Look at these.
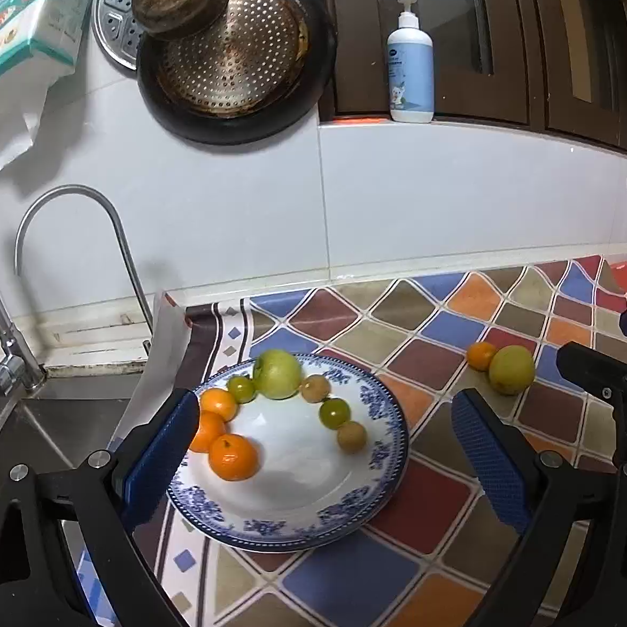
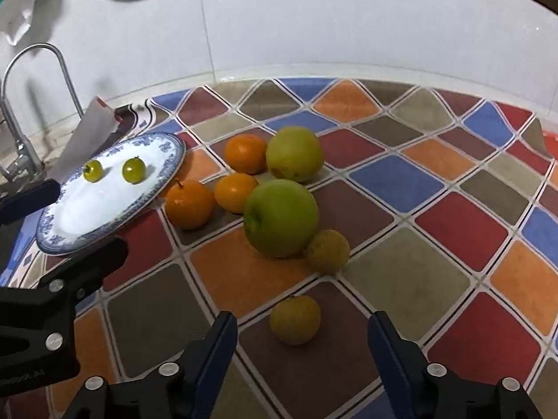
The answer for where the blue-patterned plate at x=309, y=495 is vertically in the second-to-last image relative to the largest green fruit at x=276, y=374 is down.
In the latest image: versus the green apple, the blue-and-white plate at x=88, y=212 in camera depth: farther
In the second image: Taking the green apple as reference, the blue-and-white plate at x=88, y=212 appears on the left side in the photo.
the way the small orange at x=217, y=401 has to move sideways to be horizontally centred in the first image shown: right.
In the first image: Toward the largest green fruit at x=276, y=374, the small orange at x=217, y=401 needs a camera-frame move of 55mm right, 25mm up and 12mm forward.
